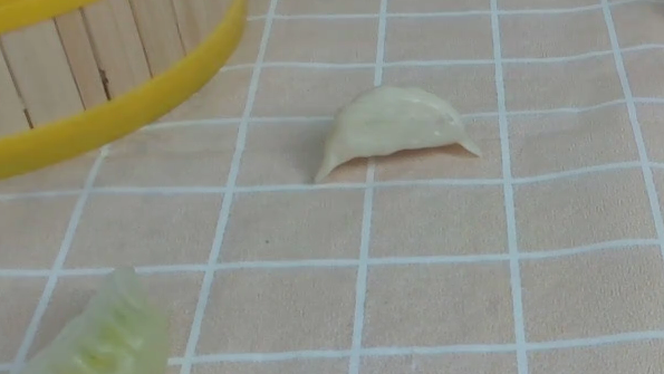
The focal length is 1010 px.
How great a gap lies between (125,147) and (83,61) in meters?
0.035

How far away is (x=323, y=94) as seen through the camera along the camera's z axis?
0.407 metres

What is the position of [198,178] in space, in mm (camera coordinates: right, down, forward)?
(-47, -3, 371)

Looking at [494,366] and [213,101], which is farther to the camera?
[213,101]

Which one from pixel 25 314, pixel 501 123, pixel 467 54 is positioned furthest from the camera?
pixel 467 54

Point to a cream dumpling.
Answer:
(394, 127)

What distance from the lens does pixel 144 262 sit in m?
0.338

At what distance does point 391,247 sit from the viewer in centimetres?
33.0

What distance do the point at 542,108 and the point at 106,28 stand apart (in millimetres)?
158

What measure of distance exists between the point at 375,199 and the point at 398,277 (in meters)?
0.041

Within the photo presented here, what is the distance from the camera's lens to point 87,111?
15.09 inches

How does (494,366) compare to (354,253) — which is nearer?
(494,366)

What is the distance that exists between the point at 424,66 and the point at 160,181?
0.117 meters

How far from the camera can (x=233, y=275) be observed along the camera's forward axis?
1.077 ft

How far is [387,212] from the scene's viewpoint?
1.130 feet

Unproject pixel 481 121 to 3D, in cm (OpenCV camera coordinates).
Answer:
(5.6, -2.5, 38.1)

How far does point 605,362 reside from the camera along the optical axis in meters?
0.278

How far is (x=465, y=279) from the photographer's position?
313 mm
